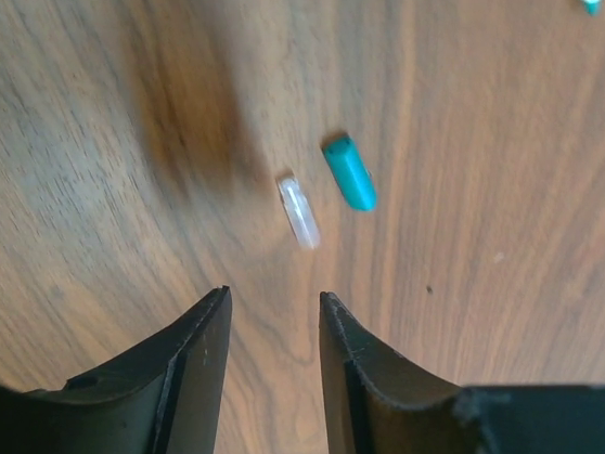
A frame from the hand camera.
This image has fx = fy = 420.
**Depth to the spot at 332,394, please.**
I'd estimate 9.7 cm.

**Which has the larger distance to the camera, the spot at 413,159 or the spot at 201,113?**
Looks like the spot at 413,159.

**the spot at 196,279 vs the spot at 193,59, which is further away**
The more distant is the spot at 196,279.

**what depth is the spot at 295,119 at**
The camera is 15.9 cm from the spot at 295,119.

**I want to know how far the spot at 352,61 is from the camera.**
Around 15.3 cm.

